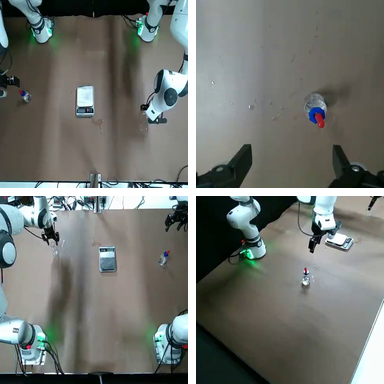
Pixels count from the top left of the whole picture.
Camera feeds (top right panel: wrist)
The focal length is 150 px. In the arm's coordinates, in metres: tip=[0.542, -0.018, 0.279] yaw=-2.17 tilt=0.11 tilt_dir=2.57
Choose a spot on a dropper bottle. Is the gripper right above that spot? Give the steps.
Dropper bottle: pixel (315, 110)
Spot straight below the gripper: (298, 91)
Offset right in the image ≈ 0.039 m
Offset up in the image ≈ -0.018 m
Image right, in the arm's axes = (cos(yaw), sin(yaw)) = (cos(-2.17), sin(-2.17)) = (-0.564, -0.826)
Image up, in the arm's axes = (-sin(yaw), cos(yaw)) = (0.826, -0.564)
Move = offset right · image right + offset up · image up = 0.039 · (-0.564, -0.826) + (-0.018) · (0.826, -0.564) = (-0.037, -0.022) m
Target = tip + move = (0.542, -0.018) + (-0.037, -0.022) = (0.505, -0.040) m
Distance to move = √((-0.037)² + (-0.022)²) = 0.043 m
Lined up (within 0.02 m)? 0.043 ≥ 0.02, so no
